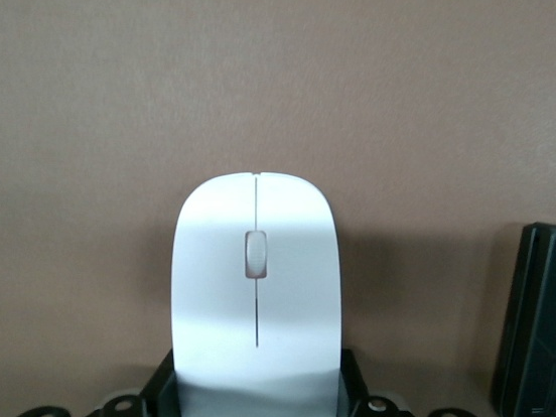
Q1. distance the white oval mouse at (x=258, y=308) and the black phone at (x=553, y=331)
a. 0.013 m
b. 0.054 m
c. 0.027 m
d. 0.109 m
A1. d. 0.109 m

Q2. Guess how far the point at (x=501, y=350) is from the lens.
a. 0.336 m
b. 0.735 m
c. 0.154 m
d. 1.608 m
A2. c. 0.154 m

Q3. Quick one: depth of the black phone at (x=553, y=331)?
a. 0.140 m
b. 0.438 m
c. 0.299 m
d. 0.204 m
A3. a. 0.140 m

